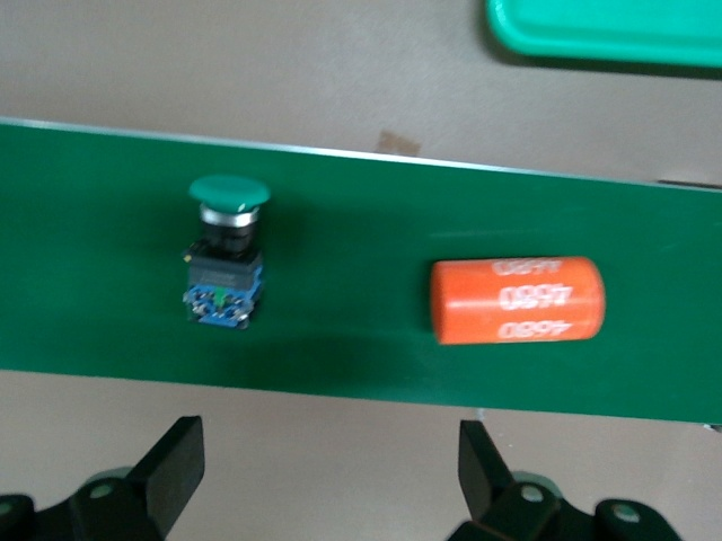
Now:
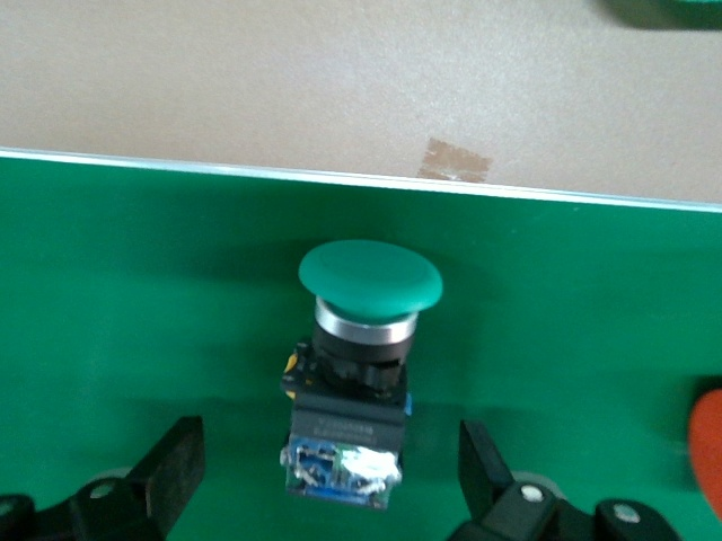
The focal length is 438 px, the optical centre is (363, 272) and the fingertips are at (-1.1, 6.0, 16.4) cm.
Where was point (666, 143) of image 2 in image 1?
[529, 136]
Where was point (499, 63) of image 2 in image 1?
[424, 84]
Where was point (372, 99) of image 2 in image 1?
[344, 103]
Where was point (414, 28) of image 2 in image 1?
[371, 59]
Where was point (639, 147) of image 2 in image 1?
[513, 138]
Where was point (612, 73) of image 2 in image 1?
[493, 92]
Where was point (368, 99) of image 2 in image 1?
[341, 103]
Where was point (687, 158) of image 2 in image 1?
[543, 146]
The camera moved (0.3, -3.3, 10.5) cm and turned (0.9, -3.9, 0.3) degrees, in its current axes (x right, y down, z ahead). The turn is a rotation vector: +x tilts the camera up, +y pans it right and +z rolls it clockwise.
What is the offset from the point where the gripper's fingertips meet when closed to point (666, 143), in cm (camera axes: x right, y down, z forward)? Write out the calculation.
Match in image 1: (529, 136)
Lens distortion: small
Corrected for the turn = (529, 136) rotated by (-0.9, 3.9, -0.3) degrees = (562, 139)
Shift in x = 562 - 666 = -104 px
Pixels from centre = 562 - 363 = 199 px
Depth = (focal length × move right - pixels from centre × move ahead) / shift = (438 × 0.3 - 199 × 10.5) / (-104) = (131.4 - 2089.5) / (-104) = -1958.1 / (-104) = 18.8 cm
Right of the camera = (x - centre x) × depth / focal length = (666 - 363) × 18.8 / 438 = 13.0 cm
Down from the camera = (y - centre y) × depth / focal length = (143 - 272) × 18.8 / 438 = -5.5 cm
Offset = (right, down, depth) - fingertips = (13.0, -5.5, 18.8) - (-1.1, 6.0, 16.4) = (14.1, -11.5, 2.4) cm
Between the fingers? no
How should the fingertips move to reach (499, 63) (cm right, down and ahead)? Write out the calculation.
Match in image 1: (424, 84)
Lens distortion: small
Corrected for the turn = (424, 84) rotated by (-0.9, 3.9, -0.3) degrees = (453, 90)
Shift in x = 453 - 499 = -46 px
Pixels from centre = 453 - 363 = 90 px
Depth = (focal length × move right - pixels from centre × move ahead) / shift = (438 × 0.3 - 90 × 10.5) / (-46) = (131.4 - 945) / (-46) = -813.6 / (-46) = 17.7 cm
Right of the camera = (x - centre x) × depth / focal length = (499 - 363) × 17.7 / 438 = 5.5 cm
Down from the camera = (y - centre y) × depth / focal length = (63 - 272) × 17.7 / 438 = -8.4 cm
Offset = (right, down, depth) - fingertips = (5.5, -8.4, 17.7) - (-1.1, 6.0, 16.4) = (6.6, -14.4, 1.3) cm
Between the fingers? no
